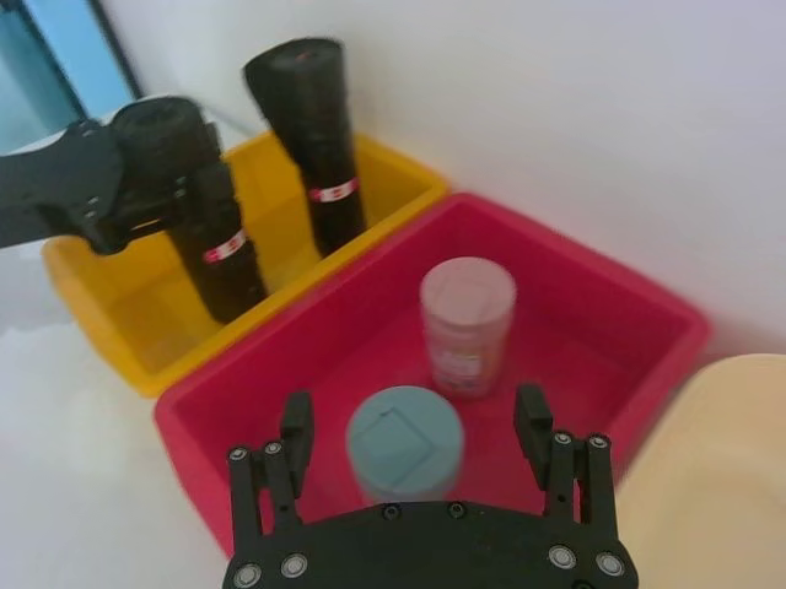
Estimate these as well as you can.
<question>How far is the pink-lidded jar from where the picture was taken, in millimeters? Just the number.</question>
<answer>256</answer>
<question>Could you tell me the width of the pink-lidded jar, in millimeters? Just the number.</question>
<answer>45</answer>
